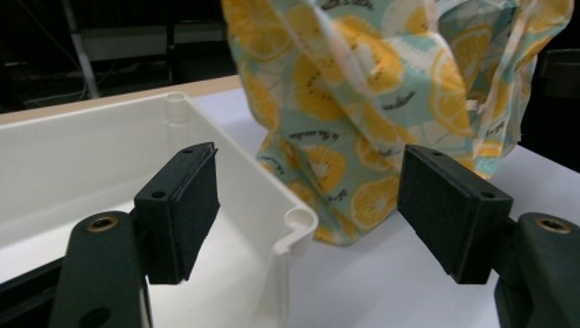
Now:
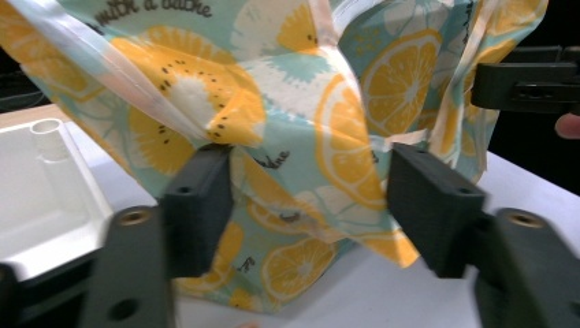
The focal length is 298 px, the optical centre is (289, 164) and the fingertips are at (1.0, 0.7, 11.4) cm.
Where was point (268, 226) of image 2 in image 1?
[363, 162]
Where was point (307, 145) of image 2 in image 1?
[426, 88]
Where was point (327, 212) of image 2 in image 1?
[426, 143]
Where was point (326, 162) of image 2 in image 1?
[435, 101]
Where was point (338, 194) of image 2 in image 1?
[437, 127]
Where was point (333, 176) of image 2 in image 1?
[437, 113]
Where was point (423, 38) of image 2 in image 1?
[481, 30]
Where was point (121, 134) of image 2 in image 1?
[285, 85]
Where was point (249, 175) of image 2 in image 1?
[367, 116]
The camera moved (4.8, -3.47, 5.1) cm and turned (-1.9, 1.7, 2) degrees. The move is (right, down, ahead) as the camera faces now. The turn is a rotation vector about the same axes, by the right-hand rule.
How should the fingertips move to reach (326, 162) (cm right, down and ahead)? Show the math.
Same point in image 1: (435, 101)
Lens distortion: small
With the camera's turn undone = (435, 101) rotated by (1.9, -1.7, -2) degrees = (423, 87)
Shift in x = 423 - 326 = 97 px
Pixels from centre = 423 - 289 = 134 px
Depth = (focal length × move right - pixels from centre × move ahead) / shift = (298 × 4.8 - 134 × 5.1) / 97 = (1430.4 - 683.4) / 97 = 747 / 97 = 7.7 cm
Right of the camera = (x - centre x) × depth / focal length = (326 - 289) × 7.7 / 298 = 1.0 cm
Down from the camera = (y - centre y) × depth / focal length = (162 - 164) × 7.7 / 298 = -0.1 cm
Offset = (right, down, depth) - fingertips = (1.0, -0.1, 7.7) - (1.0, 0.7, 11.4) = (0.0, -0.8, -3.7) cm
Would closing now pinch that exact spot? no
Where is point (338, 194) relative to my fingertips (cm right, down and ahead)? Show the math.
Same point in image 1: (437, 127)
Lens distortion: small
With the camera's turn undone = (437, 127) rotated by (1.9, -1.7, -2) degrees = (425, 113)
Shift in x = 425 - 338 = 87 px
Pixels from centre = 425 - 289 = 136 px
Depth = (focal length × move right - pixels from centre × move ahead) / shift = (298 × 4.8 - 136 × 5.1) / 87 = (1430.4 - 693.6) / 87 = 736.8 / 87 = 8.5 cm
Right of the camera = (x - centre x) × depth / focal length = (338 - 289) × 8.5 / 298 = 1.4 cm
Down from the camera = (y - centre y) × depth / focal length = (194 - 164) × 8.5 / 298 = 0.9 cm
Offset = (right, down, depth) - fingertips = (1.4, 0.9, 8.5) - (1.0, 0.7, 11.4) = (0.4, 0.2, -2.9) cm
Would closing now pinch that exact spot? maybe
